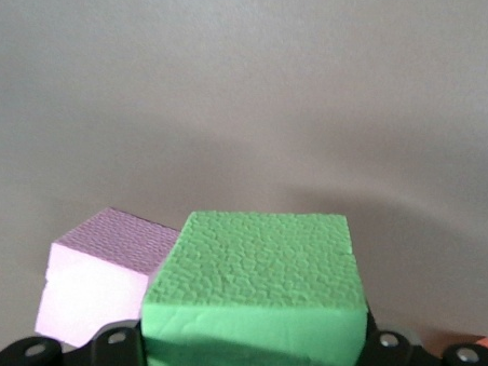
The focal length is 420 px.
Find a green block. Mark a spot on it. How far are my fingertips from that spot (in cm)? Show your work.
Where the fingertips would meet: pixel (264, 313), depth ≈ 16.4 cm
Green block: pixel (255, 316), depth ≈ 11.3 cm
Forward = object depth − fingertip depth = 11.3 − 16.4 = -5.1 cm
Right of the fingertips ≈ 0.1 cm
Down from the fingertips ≈ -1.8 cm
Distance = √(forward² + right² + down²) = √((-5.1)² + 0.1² + (-1.8)²) = 5.4 cm
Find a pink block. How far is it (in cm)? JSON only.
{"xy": [104, 263], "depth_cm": 23.4}
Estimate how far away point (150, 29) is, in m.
0.26
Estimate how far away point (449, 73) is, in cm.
24.8
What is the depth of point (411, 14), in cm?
24.4
